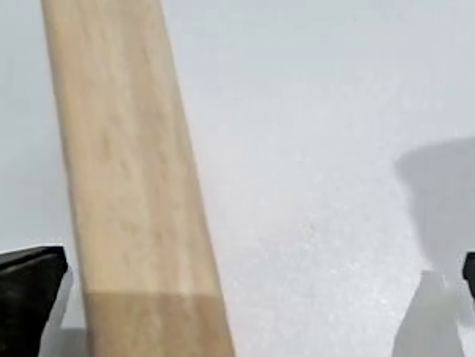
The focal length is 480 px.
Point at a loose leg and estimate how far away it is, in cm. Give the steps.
Location: (134, 286)
Edges: (85, 301), (218, 282)
Size in pixels = √((218 − 85)² + (301 − 282)²) = 134 px
Real size ≈ 2.1 cm
Distance = focal length × real size ÷ size in pixels = 480 × 2.1 ÷ 134 = 7.5 cm
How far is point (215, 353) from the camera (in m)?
0.07
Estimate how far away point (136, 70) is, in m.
0.08
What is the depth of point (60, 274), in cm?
9.2
